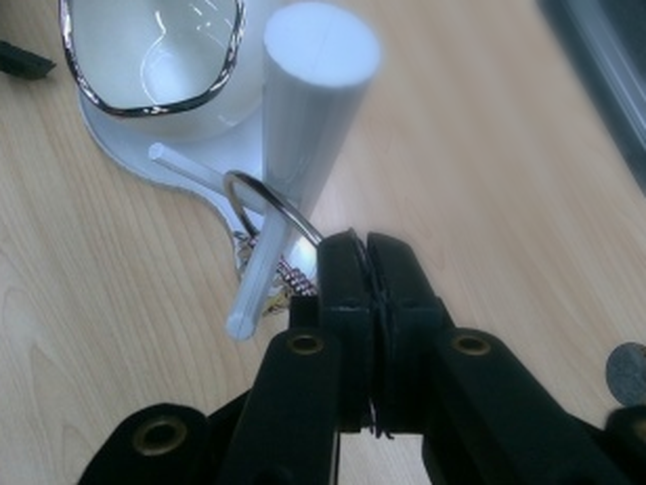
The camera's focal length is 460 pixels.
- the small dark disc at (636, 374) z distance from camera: 14 inches
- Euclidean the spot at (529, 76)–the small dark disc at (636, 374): 10 inches
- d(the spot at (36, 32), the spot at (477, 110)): 14 inches
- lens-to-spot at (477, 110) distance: 15 inches
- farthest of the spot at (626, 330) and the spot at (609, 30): the spot at (609, 30)
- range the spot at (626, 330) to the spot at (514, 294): 4 inches
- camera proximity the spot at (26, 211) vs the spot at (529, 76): the spot at (26, 211)
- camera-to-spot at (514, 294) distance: 14 inches
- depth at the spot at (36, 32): 13 inches
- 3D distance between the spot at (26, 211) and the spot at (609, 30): 54 inches
